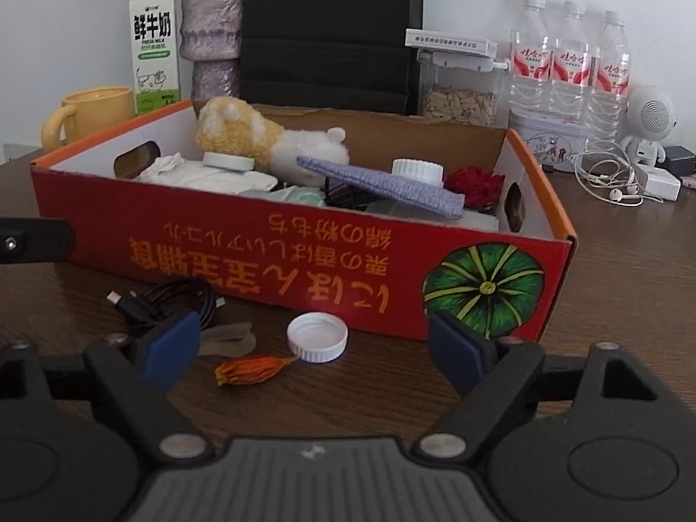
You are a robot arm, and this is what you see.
Prompt: In a mirrored, selfie-style preview of this shot, which way from the lilac cloth pouch @ (434, 199) is the white cap @ (315, 336): right or left?
Response: Right

Prompt: If the arm on the image's left takes whichever of the two is further left, which does it take, the lilac cloth pouch @ (434, 199) or the white cap @ (315, 336)?
Response: The white cap

